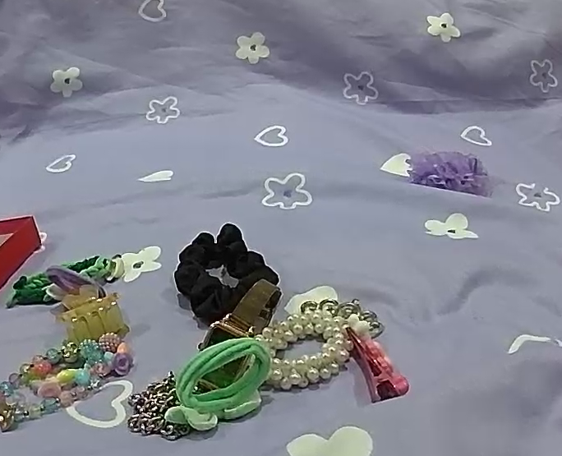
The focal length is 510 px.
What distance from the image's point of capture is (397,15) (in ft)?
1.93

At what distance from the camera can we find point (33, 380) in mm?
253

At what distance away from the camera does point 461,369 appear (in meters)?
0.25

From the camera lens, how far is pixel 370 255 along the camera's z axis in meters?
0.36

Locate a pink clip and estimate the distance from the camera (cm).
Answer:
(377, 368), 23.8 cm

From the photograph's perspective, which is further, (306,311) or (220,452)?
(306,311)

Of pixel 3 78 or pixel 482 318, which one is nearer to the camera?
pixel 482 318

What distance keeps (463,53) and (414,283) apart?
389 millimetres

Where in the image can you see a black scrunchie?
(221,268)

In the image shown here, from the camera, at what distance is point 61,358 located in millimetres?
271

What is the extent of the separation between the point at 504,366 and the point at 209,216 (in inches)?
10.71

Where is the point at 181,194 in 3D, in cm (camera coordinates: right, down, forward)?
(-9.0, -3.2, 46.0)

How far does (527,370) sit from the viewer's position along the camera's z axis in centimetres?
21.7

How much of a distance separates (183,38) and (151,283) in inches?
16.15

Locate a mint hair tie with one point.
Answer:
(223, 388)

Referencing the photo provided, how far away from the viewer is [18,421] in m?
0.22

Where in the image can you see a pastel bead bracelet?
[61,375]

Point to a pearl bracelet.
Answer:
(310, 346)

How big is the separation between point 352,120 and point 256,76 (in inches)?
5.41

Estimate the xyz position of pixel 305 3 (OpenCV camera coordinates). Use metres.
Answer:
(0.044, -0.286, 0.601)

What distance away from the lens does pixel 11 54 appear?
0.60m

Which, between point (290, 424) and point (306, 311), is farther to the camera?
point (306, 311)
